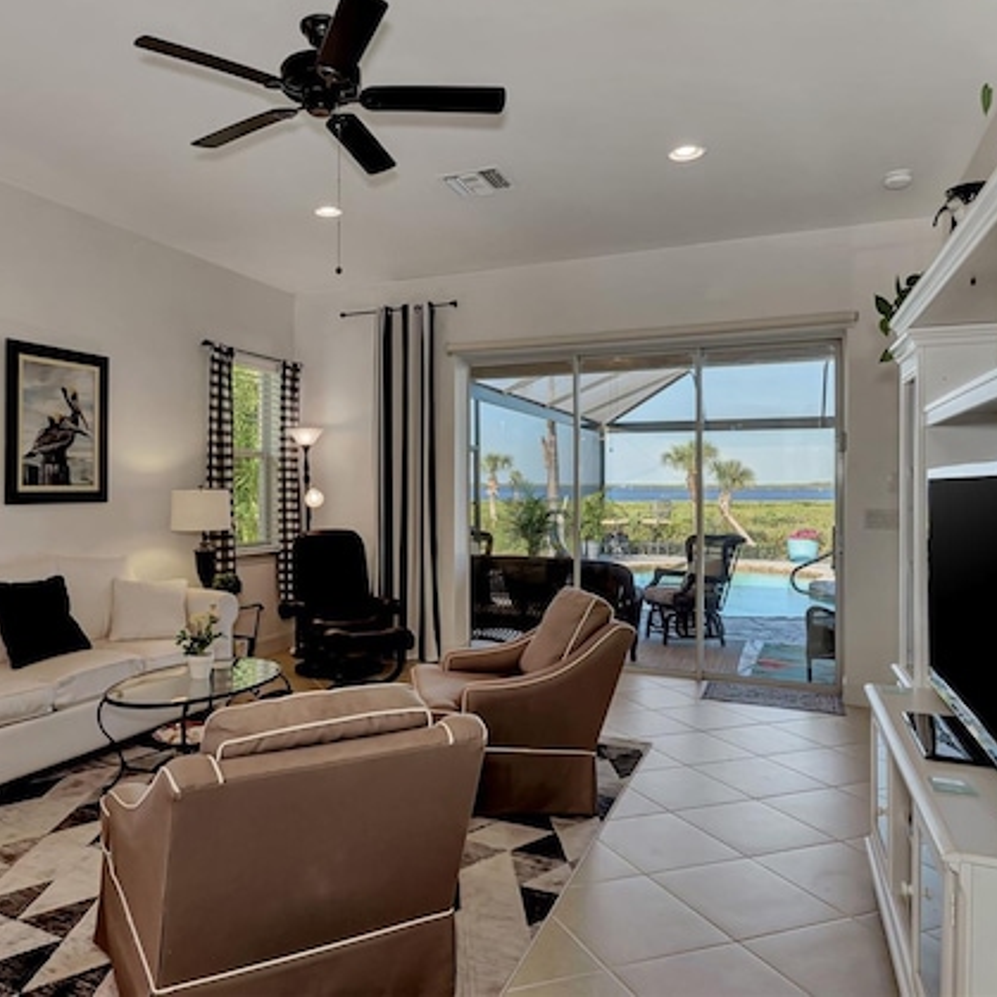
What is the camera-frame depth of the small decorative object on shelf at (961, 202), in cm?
288.0
